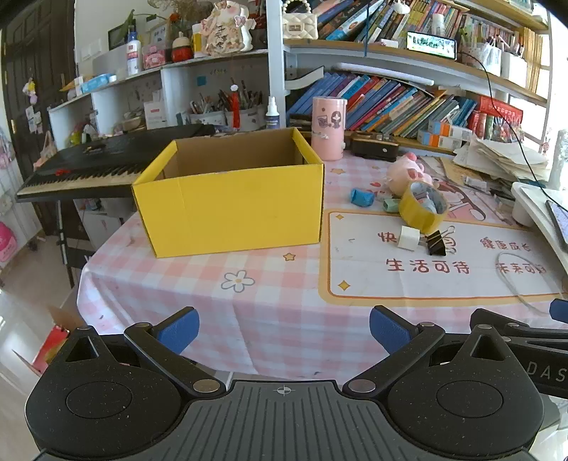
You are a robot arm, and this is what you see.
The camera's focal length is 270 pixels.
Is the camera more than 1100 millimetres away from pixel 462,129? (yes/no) no
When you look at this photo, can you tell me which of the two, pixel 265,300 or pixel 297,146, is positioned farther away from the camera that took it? pixel 297,146
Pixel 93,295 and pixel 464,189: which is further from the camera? pixel 464,189
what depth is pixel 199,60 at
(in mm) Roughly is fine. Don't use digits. six hundred sixty-two millimetres
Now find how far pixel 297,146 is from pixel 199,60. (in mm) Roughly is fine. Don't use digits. five hundred sixty-six millimetres
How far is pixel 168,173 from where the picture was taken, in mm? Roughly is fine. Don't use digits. four hundred five millimetres
